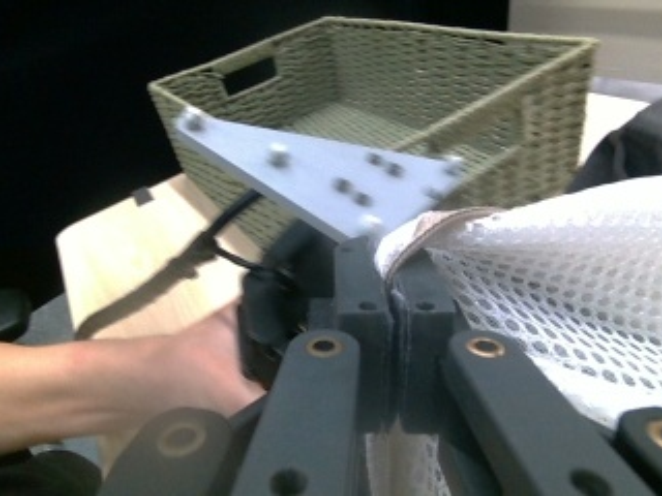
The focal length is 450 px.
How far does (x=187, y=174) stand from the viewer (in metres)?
0.56

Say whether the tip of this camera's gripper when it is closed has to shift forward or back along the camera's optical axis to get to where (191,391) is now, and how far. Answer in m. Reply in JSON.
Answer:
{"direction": "forward", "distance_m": 0.081}

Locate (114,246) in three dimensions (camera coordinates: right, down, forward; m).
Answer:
(-0.233, -0.001, 0.485)

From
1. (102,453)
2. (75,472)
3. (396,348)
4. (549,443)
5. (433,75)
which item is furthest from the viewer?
(433,75)

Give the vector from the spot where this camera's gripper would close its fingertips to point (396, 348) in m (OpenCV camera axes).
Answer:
(0.002, 0.010, -0.029)

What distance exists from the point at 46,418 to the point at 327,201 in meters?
0.21

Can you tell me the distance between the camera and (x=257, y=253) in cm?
41.6

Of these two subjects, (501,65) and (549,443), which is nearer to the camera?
(549,443)

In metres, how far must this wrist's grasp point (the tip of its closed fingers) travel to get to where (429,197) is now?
0.05

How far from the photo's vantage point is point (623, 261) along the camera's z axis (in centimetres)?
12.3

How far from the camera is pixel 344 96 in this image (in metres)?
0.62

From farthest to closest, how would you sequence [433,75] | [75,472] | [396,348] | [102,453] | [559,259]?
[433,75] → [75,472] → [102,453] → [559,259] → [396,348]

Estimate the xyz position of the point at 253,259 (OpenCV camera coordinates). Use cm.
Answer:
(-7.0, 1.0, 41.1)

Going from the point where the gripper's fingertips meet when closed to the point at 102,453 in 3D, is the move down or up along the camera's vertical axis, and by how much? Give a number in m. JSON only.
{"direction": "down", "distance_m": 0.126}

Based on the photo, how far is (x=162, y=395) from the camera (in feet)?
0.67

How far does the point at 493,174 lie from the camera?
1.077 feet

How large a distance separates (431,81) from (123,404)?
41.7 centimetres

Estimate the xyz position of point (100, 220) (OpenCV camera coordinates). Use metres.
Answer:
(-0.277, -0.034, 0.540)

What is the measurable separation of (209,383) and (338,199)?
0.338ft

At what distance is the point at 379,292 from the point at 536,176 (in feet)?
1.07

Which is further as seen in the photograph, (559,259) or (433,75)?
(433,75)

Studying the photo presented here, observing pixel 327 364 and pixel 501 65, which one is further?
pixel 501 65

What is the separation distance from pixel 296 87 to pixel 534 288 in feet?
1.76

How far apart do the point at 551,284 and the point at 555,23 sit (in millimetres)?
1741

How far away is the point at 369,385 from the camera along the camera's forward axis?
8.1cm

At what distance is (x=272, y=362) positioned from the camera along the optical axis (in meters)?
0.16

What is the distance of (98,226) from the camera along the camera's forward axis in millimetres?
529
